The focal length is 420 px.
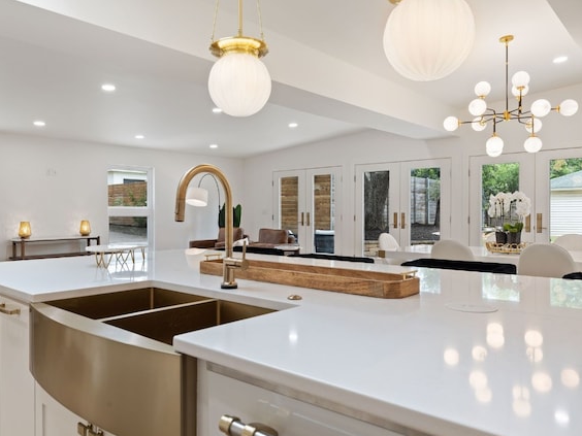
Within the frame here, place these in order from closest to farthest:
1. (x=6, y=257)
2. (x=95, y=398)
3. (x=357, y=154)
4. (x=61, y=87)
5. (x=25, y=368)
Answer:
(x=95, y=398) → (x=25, y=368) → (x=61, y=87) → (x=6, y=257) → (x=357, y=154)

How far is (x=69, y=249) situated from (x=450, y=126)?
589 cm

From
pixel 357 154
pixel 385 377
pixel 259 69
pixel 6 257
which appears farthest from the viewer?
pixel 357 154

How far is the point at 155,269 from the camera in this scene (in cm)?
193

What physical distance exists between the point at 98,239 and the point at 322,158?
4176 millimetres

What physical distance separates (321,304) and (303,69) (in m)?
2.82

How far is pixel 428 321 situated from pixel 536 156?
18.7 ft

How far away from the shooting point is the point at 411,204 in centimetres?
696

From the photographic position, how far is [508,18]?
3.41 meters

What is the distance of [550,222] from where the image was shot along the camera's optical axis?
5701 millimetres

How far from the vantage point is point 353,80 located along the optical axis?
4.21 meters

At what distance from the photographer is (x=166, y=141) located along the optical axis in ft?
23.5

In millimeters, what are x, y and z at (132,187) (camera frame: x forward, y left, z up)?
(7731, 2914, 570)

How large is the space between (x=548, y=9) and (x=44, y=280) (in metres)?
3.84

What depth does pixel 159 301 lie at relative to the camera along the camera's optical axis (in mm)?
1654

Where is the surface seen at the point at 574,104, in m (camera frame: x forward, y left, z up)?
(3.57, -2.33, 0.94)

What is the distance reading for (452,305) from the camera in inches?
47.4

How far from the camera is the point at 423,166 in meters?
6.82

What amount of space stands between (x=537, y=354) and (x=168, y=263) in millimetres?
1743

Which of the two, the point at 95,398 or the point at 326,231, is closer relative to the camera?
the point at 95,398

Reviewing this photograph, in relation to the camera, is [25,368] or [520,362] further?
[25,368]

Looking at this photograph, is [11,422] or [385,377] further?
[11,422]

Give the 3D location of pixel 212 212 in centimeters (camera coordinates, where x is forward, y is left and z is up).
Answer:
(888, 166, 11)
